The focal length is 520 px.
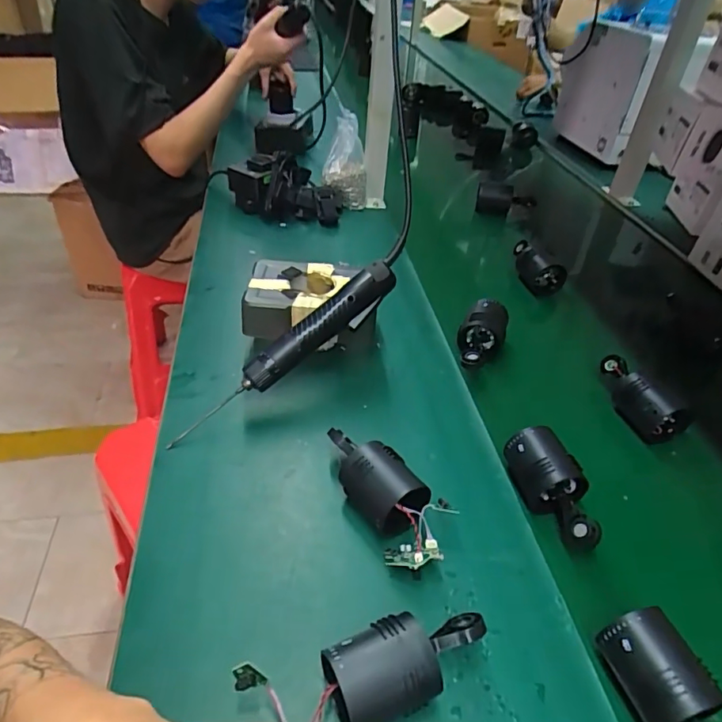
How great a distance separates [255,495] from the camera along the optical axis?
0.483m

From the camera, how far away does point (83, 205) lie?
187.2 cm

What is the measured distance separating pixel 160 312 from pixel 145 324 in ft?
1.450

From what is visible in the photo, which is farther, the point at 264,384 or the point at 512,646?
the point at 264,384

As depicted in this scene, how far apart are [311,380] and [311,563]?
0.763 feet

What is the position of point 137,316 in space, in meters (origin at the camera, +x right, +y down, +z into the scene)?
(-0.612, -0.122, 1.412)

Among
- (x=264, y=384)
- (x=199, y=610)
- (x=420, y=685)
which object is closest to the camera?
(x=420, y=685)

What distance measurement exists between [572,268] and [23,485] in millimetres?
1600

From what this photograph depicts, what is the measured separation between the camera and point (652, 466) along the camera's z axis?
58.4cm

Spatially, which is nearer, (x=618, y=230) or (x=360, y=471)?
(x=360, y=471)

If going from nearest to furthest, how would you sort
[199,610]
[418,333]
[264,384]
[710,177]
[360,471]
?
[199,610]
[360,471]
[264,384]
[418,333]
[710,177]

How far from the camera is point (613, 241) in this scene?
1.279 meters

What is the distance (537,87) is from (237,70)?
3.717 ft

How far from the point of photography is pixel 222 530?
17.77 inches

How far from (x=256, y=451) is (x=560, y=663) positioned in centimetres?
32.0

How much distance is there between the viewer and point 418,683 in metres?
0.325

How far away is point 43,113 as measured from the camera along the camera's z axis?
5.249ft

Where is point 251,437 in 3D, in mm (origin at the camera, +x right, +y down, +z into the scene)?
(-114, 80, 539)

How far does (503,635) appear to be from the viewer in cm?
39.8

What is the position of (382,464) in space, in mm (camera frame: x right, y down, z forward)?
(19, 90, 450)

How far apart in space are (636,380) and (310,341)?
0.371 m

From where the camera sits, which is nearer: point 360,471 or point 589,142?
point 360,471

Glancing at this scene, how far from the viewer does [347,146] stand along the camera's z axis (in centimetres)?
103.0
